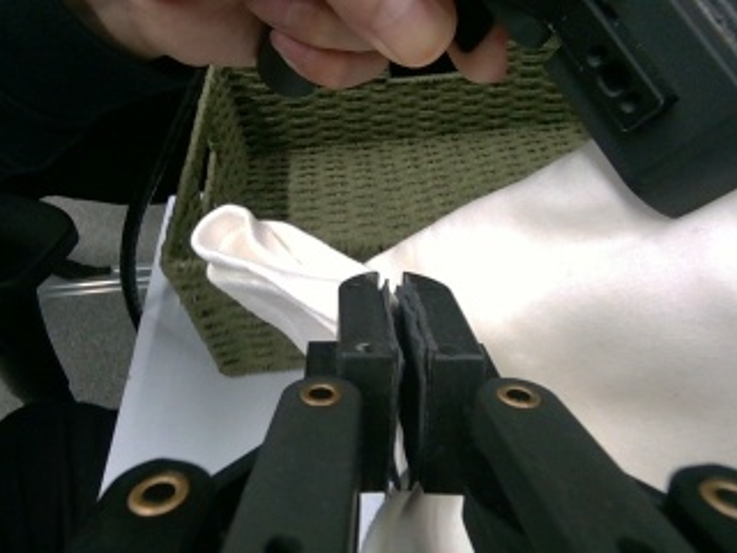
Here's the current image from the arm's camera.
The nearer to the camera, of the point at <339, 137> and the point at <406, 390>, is the point at <406, 390>.
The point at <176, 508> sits 5.3 centimeters from the camera.
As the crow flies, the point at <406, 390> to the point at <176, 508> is 4.5 centimeters.
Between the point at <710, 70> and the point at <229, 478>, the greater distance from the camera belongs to the point at <710, 70>.
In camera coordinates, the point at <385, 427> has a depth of 8.0 centimeters.
